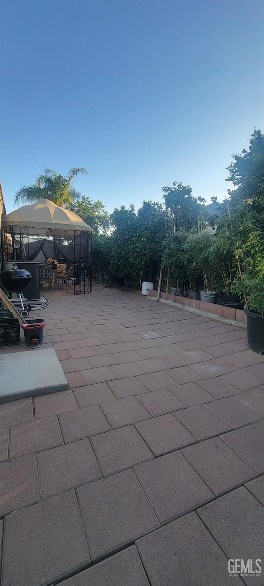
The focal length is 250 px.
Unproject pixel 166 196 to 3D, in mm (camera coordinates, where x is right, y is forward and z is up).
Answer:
(837, 5980, 2351)

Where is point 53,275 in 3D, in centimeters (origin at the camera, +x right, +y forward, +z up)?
(-237, 742, 53)

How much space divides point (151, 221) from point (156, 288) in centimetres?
179

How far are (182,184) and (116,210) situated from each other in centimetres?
205

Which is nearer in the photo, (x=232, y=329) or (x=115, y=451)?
(x=115, y=451)

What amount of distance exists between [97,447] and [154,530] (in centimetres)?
52

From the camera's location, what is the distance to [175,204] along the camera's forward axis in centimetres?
588

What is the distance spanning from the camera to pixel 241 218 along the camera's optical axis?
10.9ft

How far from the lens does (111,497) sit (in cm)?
110

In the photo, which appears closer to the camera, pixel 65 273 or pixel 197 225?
pixel 197 225

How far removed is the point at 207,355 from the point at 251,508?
1.72m

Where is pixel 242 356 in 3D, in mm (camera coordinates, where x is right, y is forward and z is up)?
(1226, 2734, -704)

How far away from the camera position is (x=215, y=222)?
4004 mm

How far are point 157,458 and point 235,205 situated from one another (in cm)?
341

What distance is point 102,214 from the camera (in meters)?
18.1

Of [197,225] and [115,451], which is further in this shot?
[197,225]

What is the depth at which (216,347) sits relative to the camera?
9.87 ft

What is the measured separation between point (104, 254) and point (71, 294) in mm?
2719

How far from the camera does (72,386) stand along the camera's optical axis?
204 centimetres

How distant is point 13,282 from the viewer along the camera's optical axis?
3436 millimetres

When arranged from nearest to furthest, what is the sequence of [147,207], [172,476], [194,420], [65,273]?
1. [172,476]
2. [194,420]
3. [147,207]
4. [65,273]

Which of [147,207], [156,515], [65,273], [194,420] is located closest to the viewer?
[156,515]

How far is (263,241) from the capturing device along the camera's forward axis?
2891mm
